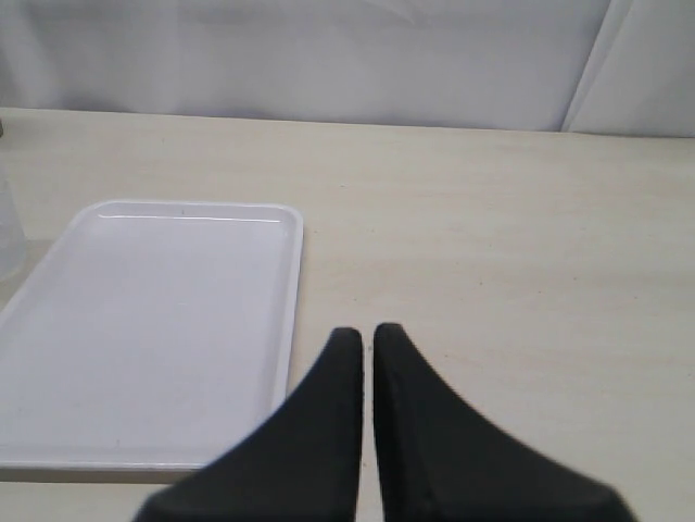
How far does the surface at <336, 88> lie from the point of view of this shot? 68 cm.
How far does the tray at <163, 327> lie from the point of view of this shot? 39 cm.
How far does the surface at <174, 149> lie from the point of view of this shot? 62 cm.
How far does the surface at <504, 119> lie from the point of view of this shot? 70 cm.
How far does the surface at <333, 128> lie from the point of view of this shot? 69 cm.
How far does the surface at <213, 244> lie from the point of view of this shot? 47 cm.
